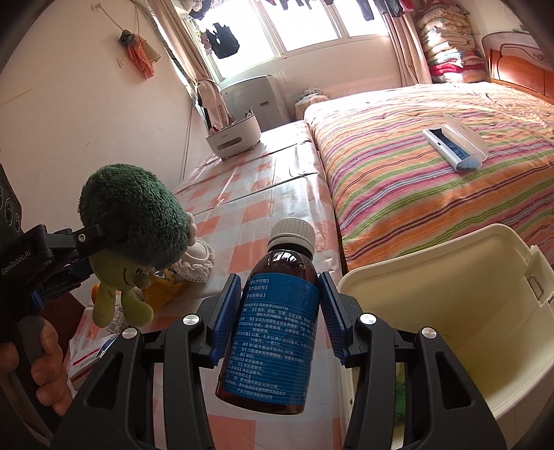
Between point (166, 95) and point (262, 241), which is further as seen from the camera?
point (166, 95)

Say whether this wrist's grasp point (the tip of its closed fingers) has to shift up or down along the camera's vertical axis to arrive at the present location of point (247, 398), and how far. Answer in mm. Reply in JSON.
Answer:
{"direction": "down", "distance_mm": 31}

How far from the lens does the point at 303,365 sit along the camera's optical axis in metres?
0.078

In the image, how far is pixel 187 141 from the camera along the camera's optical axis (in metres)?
1.244

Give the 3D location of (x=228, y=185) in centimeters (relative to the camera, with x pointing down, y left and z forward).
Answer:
(-10.8, 12.7, 53.3)

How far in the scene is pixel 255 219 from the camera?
34.3 cm

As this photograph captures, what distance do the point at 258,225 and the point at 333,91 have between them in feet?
8.292

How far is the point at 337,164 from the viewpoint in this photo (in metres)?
0.428

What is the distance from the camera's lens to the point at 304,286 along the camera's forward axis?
0.329 feet

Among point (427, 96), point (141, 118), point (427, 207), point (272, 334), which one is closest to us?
point (272, 334)

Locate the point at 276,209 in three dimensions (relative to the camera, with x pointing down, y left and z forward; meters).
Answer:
(-0.028, 0.003, 0.341)

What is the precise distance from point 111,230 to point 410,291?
0.257m

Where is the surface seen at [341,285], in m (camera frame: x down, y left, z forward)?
(0.049, -0.054, 0.171)

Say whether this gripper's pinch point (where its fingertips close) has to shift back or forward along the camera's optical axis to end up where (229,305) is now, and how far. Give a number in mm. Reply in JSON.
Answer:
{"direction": "back", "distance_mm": 37}

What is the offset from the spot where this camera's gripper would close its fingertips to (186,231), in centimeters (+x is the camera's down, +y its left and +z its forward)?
(-3.4, 7.3, 2.7)

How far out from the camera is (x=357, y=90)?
206.9 centimetres

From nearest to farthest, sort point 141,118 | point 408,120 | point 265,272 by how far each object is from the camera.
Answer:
point 265,272, point 408,120, point 141,118

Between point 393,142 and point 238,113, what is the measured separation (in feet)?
6.385

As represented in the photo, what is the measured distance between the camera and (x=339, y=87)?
6.843 feet

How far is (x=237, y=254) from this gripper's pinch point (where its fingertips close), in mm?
167

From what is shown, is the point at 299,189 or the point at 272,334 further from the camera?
the point at 299,189

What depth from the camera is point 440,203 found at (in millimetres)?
207

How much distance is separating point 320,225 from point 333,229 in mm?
18

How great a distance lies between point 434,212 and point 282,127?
85.0 cm

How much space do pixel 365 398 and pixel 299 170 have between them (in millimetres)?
425

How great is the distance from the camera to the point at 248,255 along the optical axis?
0.898 ft

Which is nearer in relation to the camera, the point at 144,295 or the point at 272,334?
the point at 272,334
